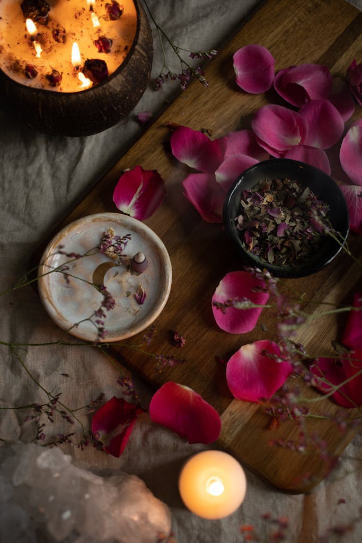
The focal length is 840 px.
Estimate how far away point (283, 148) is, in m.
0.535
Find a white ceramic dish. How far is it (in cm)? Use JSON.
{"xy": [105, 271], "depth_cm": 52.4}
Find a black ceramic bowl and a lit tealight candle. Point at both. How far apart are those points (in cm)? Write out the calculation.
Black ceramic bowl: at (304, 180), depth ≈ 51.3 cm
Lit tealight candle: at (212, 484), depth ≈ 48.6 cm
Offset in the image plane ≈ 18.7 cm
Depth offset = 51.3 - 48.6 = 2.7 cm
Straight-line distance = √(offset in the image plane² + depth offset²) = √(18.7² + 2.7²) = 18.9 cm
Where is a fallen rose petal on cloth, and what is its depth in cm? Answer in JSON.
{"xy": [185, 413], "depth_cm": 50.3}
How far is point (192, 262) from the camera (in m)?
0.529
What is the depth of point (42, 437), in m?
0.515
